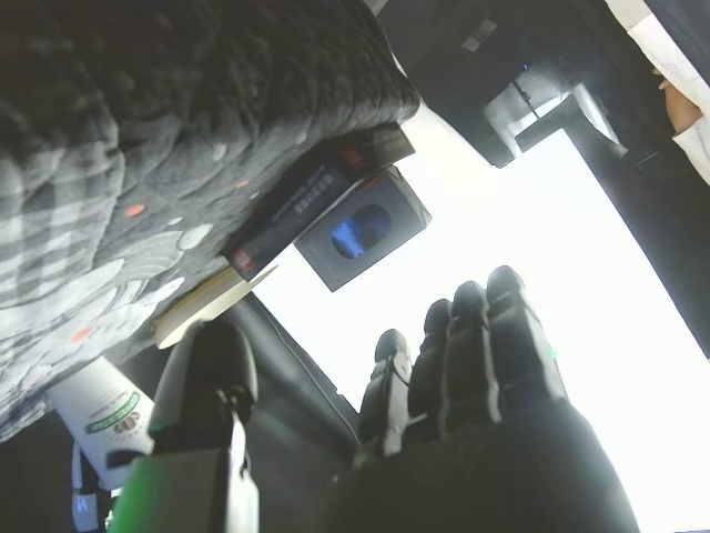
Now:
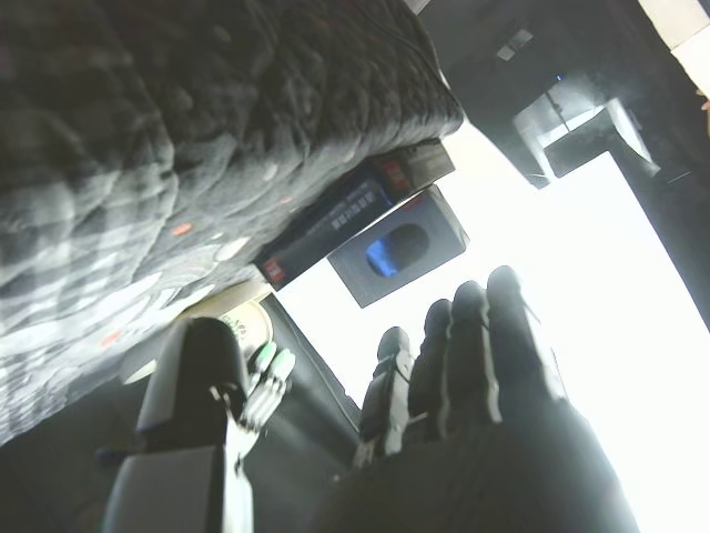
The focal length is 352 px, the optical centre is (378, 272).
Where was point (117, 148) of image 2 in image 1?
[61, 127]
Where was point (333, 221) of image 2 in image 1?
[295, 206]
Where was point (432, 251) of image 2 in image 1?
[394, 230]
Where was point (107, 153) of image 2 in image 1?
[51, 132]
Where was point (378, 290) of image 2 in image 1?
[346, 272]
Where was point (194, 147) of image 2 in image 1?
[138, 126]
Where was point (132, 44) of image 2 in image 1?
[72, 32]
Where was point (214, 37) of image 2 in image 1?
[155, 24]
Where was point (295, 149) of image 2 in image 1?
[243, 129]
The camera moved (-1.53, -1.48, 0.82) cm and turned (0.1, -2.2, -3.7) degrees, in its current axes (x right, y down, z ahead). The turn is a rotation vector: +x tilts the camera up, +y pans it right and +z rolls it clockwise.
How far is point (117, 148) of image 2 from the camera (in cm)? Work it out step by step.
Match in image 1: (61, 127)
Lens distortion: too large to triangulate
Depth ≈ 9.8 cm
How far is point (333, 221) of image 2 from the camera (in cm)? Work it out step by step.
Match in image 1: (295, 206)
Lens distortion: small
Without the rotation = (295, 206) rotated by (-0.1, 2.2, 3.7) degrees = (314, 202)
Disparity in x = 314 − 333 = -19 px
Pixels from centre = 314 − 378 = -64 px
Depth = (focal length × move right − pixels from centre × move ahead) / disparity = (352 × (-1.53) − (-64) × 0.82) / (-19) = (-538.56 − (-52.48)) / (-19) = -486.08 / (-19) = 25.6 cm
